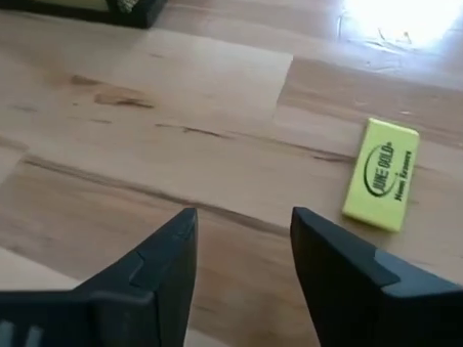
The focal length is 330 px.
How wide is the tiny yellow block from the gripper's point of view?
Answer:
roughly 2.1 centimeters
